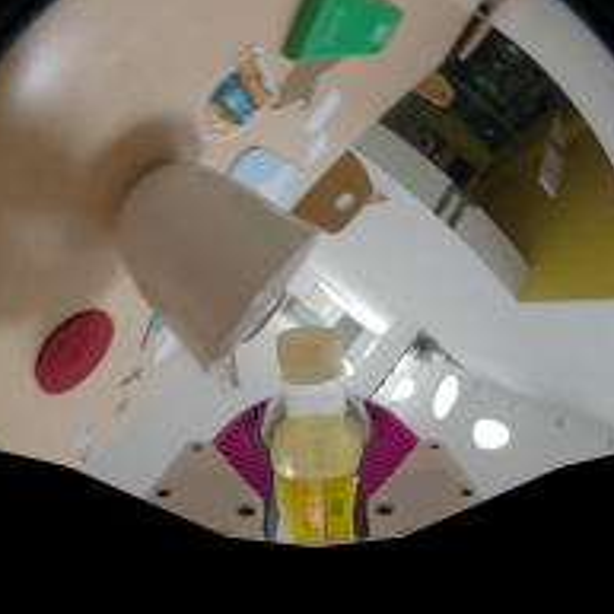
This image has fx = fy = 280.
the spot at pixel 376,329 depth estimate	637 cm
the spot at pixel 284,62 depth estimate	14 cm
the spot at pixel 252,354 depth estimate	518 cm
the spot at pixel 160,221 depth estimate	11 cm
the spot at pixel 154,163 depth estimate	13 cm
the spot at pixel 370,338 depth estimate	638 cm
